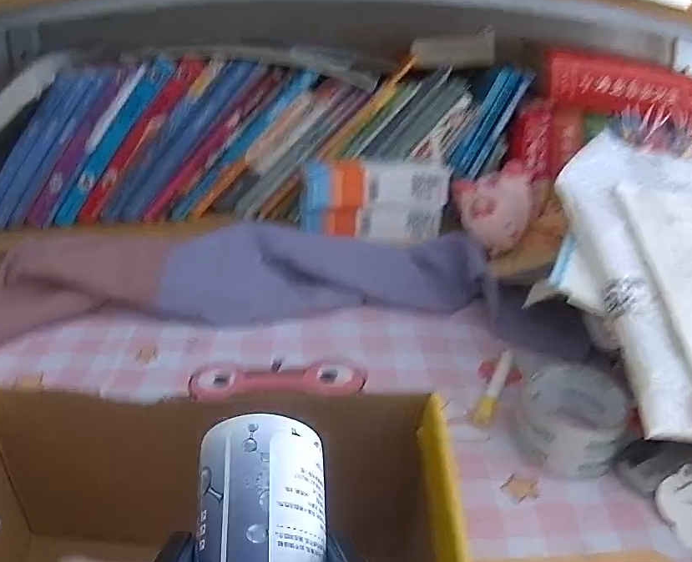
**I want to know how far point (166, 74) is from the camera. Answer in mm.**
635

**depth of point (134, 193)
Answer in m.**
0.686

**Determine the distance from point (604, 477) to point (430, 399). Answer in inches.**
8.0

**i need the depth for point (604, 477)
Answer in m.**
0.400

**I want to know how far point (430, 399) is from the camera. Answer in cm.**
28.4

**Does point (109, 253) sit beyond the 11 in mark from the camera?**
Yes.

